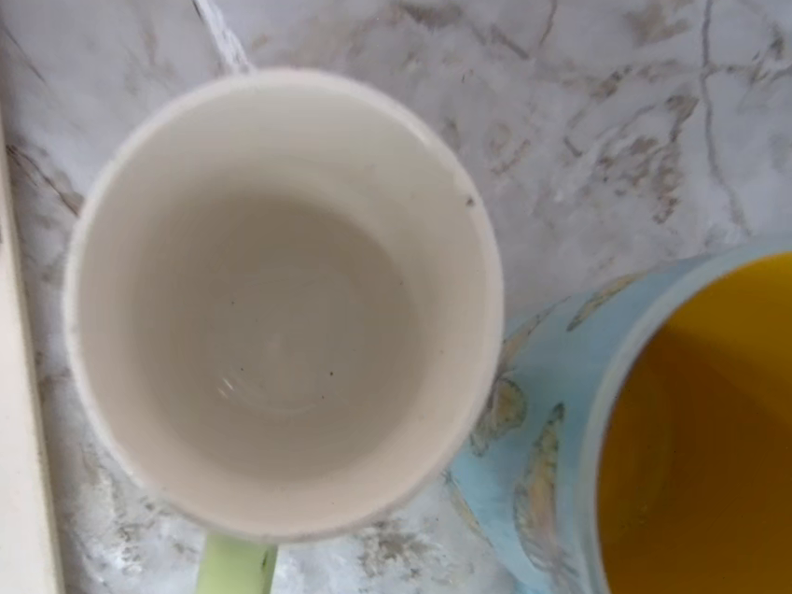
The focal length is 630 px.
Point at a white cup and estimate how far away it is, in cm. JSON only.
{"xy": [266, 361], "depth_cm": 21.8}
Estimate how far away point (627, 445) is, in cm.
20.6
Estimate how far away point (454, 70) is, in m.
0.223
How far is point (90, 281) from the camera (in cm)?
11.9
